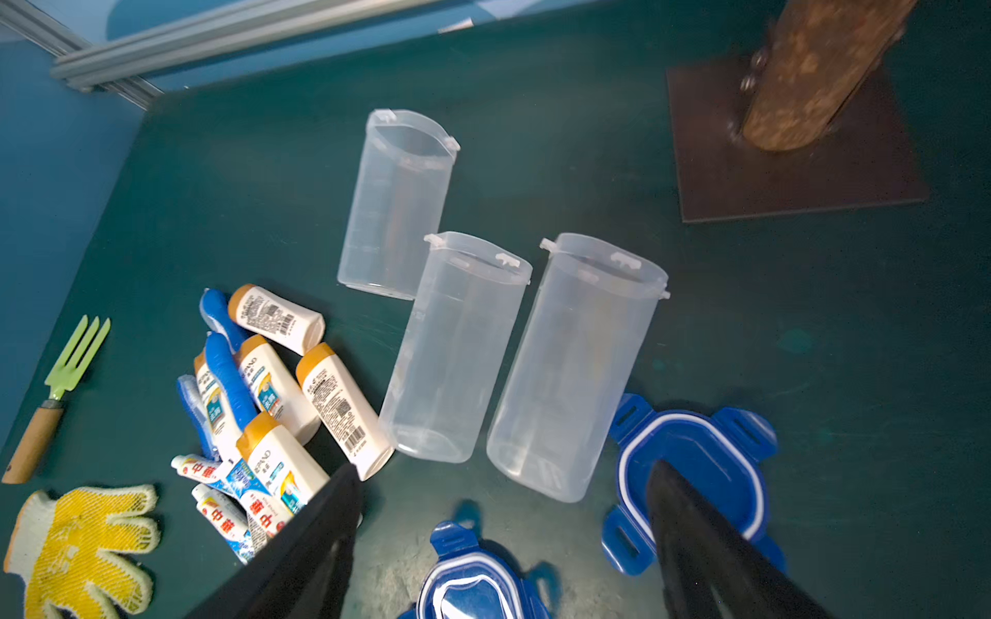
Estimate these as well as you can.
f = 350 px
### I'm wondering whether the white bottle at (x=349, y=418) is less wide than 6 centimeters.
Yep

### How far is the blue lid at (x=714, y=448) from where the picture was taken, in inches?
9 inches

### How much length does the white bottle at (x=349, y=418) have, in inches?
5 inches

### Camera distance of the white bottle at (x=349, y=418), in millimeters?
294 millimeters

